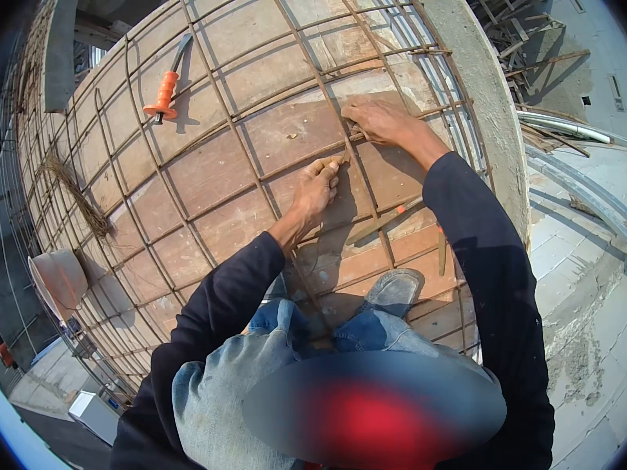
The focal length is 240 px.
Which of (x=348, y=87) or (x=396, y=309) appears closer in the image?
(x=348, y=87)

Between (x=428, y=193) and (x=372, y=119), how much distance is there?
5.43 inches

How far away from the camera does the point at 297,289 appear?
20.47 inches

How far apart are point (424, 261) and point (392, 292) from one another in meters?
0.115

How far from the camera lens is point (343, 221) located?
47.2cm

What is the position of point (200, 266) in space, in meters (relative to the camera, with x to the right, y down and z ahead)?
(-0.257, 0.072, 0.505)

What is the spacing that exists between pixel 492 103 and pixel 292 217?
1.452 ft

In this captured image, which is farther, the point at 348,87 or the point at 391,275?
the point at 391,275

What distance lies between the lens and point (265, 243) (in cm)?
34.2

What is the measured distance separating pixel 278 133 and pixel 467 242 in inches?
14.41

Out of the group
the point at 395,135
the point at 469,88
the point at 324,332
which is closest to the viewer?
the point at 395,135

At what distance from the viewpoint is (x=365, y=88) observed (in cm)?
39.2

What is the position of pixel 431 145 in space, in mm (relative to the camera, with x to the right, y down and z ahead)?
(157, -120, 278)

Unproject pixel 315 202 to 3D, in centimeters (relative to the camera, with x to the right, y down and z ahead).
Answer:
(0.3, -4.9, 36.6)

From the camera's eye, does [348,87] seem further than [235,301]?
Yes

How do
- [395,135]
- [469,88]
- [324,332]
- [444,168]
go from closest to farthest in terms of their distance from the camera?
[444,168] < [395,135] < [469,88] < [324,332]

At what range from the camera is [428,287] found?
0.527 metres

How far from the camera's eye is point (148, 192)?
448 mm

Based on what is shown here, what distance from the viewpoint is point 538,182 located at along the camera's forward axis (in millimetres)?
1602

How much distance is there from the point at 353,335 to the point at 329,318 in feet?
0.347

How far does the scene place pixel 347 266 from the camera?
0.506m

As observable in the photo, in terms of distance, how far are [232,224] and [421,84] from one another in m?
0.483

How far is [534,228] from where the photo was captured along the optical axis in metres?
1.105
